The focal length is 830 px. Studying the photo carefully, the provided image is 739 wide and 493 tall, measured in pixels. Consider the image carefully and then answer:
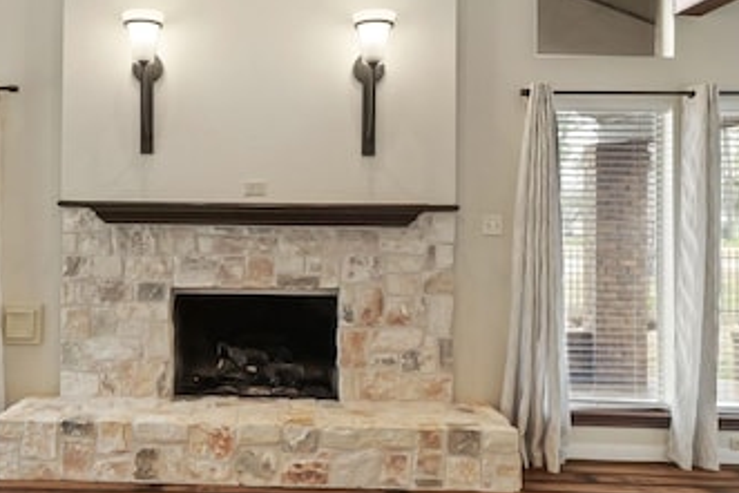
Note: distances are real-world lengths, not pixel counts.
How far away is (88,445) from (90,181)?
52.7 inches

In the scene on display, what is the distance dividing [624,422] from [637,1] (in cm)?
230

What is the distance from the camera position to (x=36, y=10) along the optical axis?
14.3 ft

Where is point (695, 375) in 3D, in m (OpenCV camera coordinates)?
(1.66, 0.66, 4.65)

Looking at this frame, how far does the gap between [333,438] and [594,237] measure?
186 centimetres

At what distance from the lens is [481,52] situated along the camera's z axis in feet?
15.1

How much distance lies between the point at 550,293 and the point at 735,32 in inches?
68.6

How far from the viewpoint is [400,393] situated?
4.50 metres

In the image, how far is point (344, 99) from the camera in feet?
14.1

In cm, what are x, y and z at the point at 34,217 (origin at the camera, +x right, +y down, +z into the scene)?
(-186, -16, 438)

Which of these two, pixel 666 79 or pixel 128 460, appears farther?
pixel 666 79

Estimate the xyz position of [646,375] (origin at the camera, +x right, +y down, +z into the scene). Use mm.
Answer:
(1477, 699, 4840)

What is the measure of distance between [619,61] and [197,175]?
2.36m

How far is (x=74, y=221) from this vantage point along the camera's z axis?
14.0 ft

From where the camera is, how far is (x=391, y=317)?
14.7 ft

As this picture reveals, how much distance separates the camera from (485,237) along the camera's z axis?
15.2ft

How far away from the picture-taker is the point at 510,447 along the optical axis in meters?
4.10

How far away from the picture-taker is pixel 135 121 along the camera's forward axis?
4.19m

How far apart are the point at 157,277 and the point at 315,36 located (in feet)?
5.02

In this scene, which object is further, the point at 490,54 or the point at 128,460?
the point at 490,54
